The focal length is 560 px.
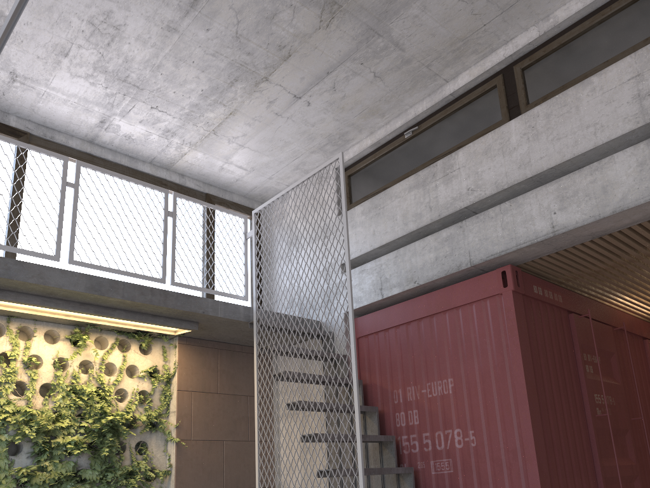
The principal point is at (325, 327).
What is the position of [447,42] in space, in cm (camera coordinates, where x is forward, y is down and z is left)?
(480, -246, -106)

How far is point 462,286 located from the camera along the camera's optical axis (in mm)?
4955

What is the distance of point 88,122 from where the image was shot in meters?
5.61

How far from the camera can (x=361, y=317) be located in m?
5.86

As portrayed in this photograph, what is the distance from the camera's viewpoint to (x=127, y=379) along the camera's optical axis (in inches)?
220

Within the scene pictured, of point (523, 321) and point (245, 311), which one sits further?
point (245, 311)

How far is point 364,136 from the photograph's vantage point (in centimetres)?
606

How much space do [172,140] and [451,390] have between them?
3894 mm

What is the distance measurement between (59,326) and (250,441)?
2299mm

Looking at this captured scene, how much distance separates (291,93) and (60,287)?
2.78 meters

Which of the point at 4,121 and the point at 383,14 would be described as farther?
the point at 4,121

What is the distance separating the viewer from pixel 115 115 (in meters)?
5.52

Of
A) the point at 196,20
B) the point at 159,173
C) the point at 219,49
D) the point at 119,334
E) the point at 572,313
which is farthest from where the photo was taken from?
the point at 159,173

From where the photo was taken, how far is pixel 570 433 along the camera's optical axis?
4730 millimetres

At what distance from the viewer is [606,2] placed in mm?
4314

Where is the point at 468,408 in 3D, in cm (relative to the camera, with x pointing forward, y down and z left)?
(476, 69, -122)

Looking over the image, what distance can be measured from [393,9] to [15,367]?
4.40 meters

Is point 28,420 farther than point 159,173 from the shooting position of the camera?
No

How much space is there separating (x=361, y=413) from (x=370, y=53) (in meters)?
3.30

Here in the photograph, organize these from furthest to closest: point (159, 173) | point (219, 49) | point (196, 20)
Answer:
1. point (159, 173)
2. point (219, 49)
3. point (196, 20)

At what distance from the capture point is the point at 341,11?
4.44m

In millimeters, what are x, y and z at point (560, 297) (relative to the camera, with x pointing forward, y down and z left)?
(5184, -282, -2196)

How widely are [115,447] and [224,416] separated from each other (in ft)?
3.91
